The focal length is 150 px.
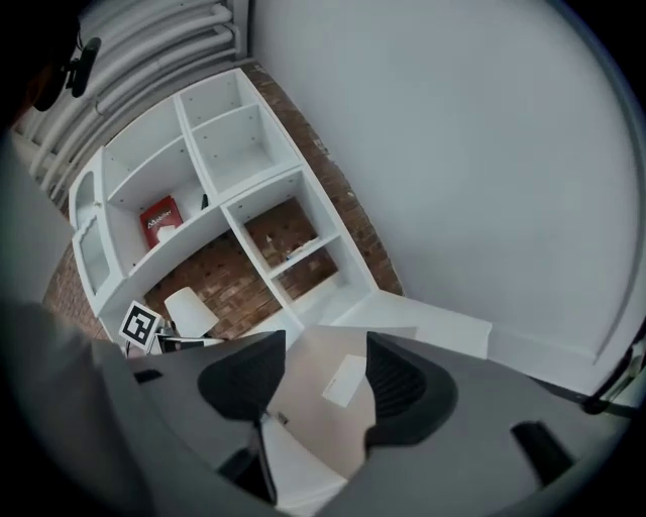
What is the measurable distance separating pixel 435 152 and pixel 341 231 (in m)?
0.400

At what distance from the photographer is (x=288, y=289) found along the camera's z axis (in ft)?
2.403

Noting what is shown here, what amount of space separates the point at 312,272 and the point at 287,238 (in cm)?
20.9

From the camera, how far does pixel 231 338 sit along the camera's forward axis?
64.4 centimetres

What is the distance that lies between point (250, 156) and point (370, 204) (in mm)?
652

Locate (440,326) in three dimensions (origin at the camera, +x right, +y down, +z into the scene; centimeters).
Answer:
(23.9, 14.4, 25.8)

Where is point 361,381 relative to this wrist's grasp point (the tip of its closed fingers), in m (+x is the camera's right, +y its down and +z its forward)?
(0.061, 0.134, 0.084)

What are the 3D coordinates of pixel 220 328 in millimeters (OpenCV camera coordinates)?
(-523, 353, 629)

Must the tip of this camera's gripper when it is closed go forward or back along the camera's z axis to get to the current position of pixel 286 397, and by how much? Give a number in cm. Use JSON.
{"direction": "forward", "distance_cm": 11.4}

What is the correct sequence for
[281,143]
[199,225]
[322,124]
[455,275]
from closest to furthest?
[199,225] → [281,143] → [455,275] → [322,124]

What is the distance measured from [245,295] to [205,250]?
0.288 metres

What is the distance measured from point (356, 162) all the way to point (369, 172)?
3.61 inches

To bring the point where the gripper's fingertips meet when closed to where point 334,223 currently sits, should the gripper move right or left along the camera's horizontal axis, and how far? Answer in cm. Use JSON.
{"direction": "right", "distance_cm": 3.5}

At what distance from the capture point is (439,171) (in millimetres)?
384

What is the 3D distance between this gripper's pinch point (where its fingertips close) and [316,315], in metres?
0.513

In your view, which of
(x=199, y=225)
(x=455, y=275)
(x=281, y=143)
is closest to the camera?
(x=199, y=225)

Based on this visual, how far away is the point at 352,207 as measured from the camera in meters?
0.837

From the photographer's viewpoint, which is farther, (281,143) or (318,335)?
(281,143)

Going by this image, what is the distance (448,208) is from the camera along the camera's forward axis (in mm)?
428

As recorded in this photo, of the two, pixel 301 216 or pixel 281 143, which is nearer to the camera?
pixel 281 143

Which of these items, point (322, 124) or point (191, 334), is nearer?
point (191, 334)

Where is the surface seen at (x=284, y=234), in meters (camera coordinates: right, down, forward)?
(-0.203, -0.111, 0.724)

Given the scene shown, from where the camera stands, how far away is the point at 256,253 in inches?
18.76

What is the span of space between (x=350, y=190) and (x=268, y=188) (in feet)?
1.756

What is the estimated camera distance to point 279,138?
43.7 centimetres

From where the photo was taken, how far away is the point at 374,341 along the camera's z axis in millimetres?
82

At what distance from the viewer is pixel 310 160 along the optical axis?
2.503 ft
